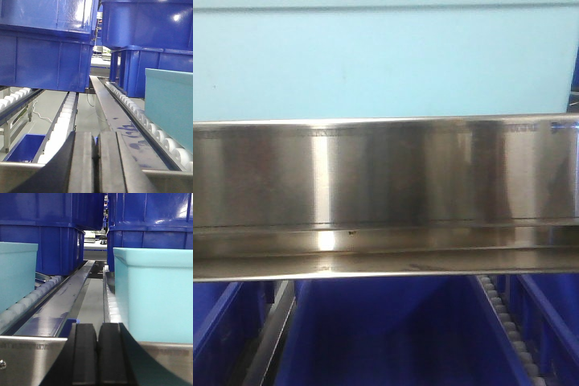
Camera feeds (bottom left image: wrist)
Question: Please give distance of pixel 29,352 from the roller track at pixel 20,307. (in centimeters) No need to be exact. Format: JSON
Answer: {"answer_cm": 17}

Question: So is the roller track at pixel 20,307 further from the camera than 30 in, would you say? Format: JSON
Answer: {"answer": false}

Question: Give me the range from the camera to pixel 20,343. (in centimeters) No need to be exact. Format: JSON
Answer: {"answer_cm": 22}

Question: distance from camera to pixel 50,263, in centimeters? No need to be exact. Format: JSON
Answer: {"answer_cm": 64}

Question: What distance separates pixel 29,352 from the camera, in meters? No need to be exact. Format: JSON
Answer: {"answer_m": 0.22}

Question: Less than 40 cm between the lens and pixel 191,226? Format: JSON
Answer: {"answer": false}

